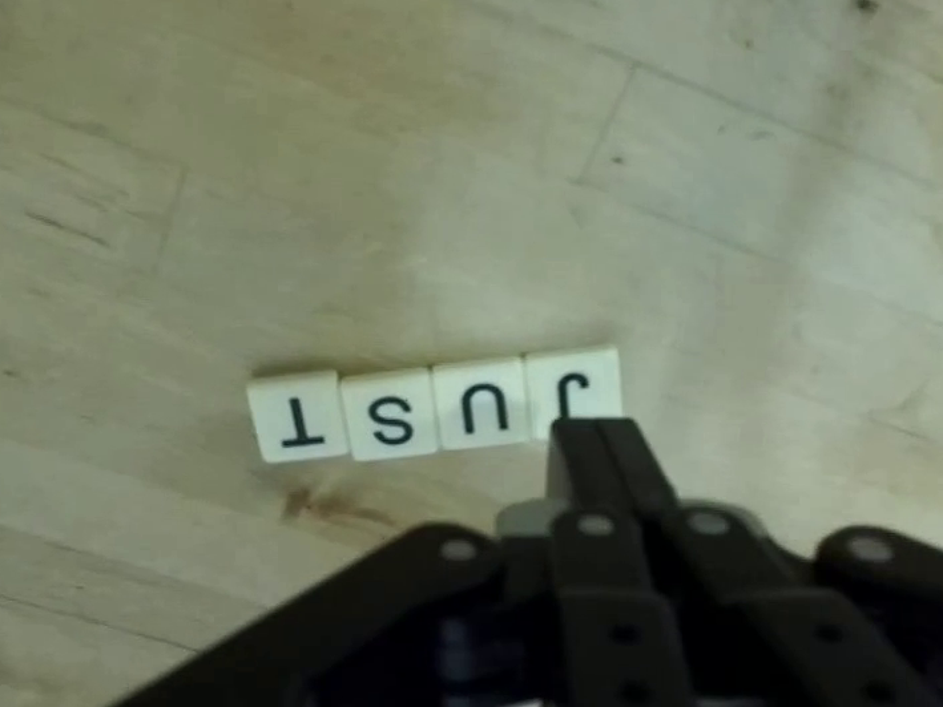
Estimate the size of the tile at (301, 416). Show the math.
Physical span: about 1.8 cm
Edge pixels: (253, 423), (341, 412)
Span in pixels = sqrt((341 - 253)^2 + (423 - 412)^2) = 89 px
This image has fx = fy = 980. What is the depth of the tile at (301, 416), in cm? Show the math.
Distance = focal length * physical span / span in pixels = 980 * 1.8 / 89 = 19.8 cm
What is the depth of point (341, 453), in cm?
20.3
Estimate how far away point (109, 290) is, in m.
0.192
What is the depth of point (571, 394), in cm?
19.8
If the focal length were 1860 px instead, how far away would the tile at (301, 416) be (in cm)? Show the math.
Distance = focal length * physical span / span in pixels = 1860 * 1.8 / 89 = 37.6 cm
